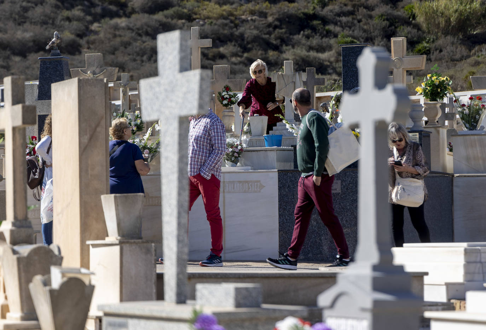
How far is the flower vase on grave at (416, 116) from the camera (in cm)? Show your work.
Opposite edges: (416, 103), (416, 130)
Real size ≈ 33.9 cm
Size in the image = 130 − 103 = 27 px
Focal length ≈ 1440 px
Depth = focal length × real size / size in the image = 1440 × 33.9 / 27 = 1808.0 cm
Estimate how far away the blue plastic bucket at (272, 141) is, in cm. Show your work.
Opposite edges: (264, 140), (282, 140)
Real size ≈ 21.8 cm
Size in the image = 282 − 264 = 18 px
Depth = focal length × real size / size in the image = 1440 × 21.8 / 18 = 1744.0 cm
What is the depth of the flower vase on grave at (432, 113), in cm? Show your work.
Opposite edges: (432, 101), (432, 125)
Real size ≈ 34.1 cm
Size in the image = 125 − 101 = 24 px
Depth = focal length × real size / size in the image = 1440 × 34.1 / 24 = 2046.0 cm
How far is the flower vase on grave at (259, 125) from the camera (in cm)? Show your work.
Opposite edges: (258, 115), (258, 136)
Real size ≈ 27.5 cm
Size in the image = 136 − 115 = 21 px
Depth = focal length × real size / size in the image = 1440 × 27.5 / 21 = 1885.7 cm
